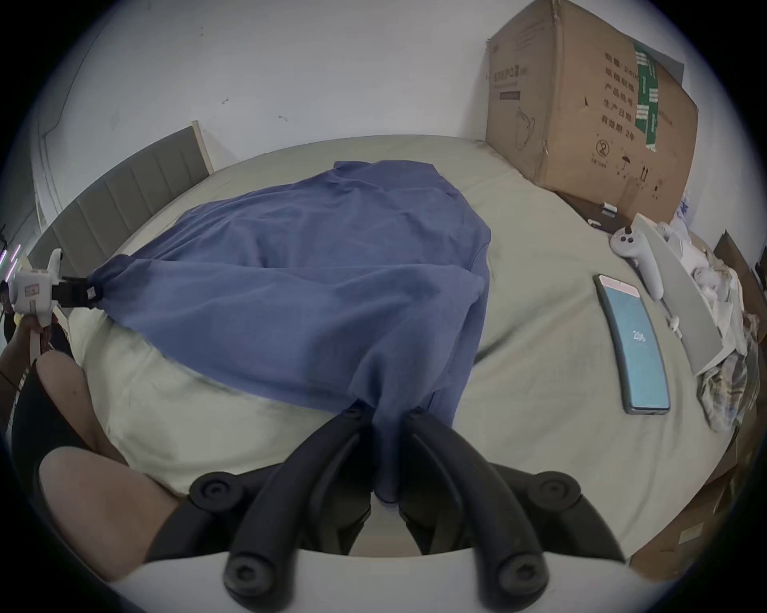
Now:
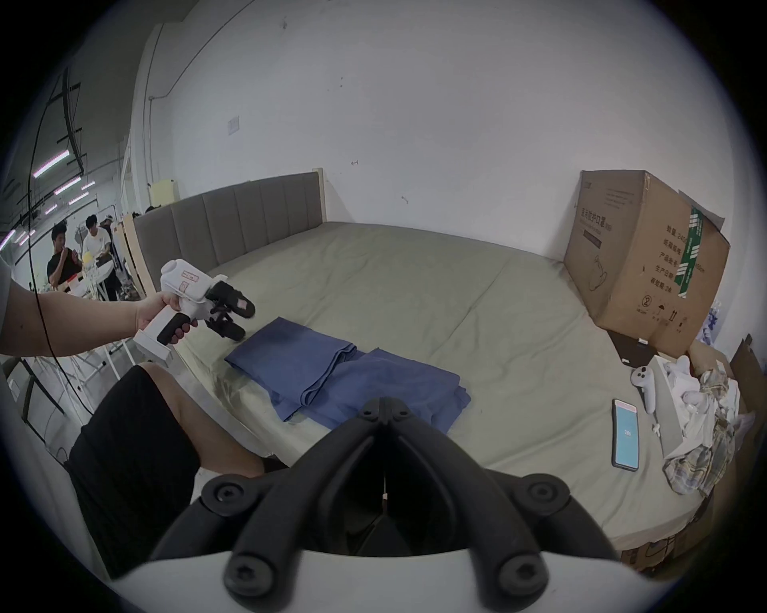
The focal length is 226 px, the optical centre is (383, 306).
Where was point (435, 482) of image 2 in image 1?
on the gripper
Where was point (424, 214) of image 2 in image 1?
[307, 126]
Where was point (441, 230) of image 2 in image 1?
[329, 137]
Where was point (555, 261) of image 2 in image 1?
[474, 140]
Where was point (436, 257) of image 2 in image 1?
[306, 158]
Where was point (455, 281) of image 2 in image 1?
[317, 169]
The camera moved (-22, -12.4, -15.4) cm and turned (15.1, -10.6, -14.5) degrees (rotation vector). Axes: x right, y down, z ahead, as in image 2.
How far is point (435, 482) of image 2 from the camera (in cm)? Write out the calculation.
Same point in image 1: it moves with the camera, so can't triangulate
Depth ≈ 5.3 cm
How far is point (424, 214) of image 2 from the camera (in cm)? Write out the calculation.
Same point in image 1: (307, 126)
Lens distortion: too large to triangulate
Depth ≈ 117.9 cm
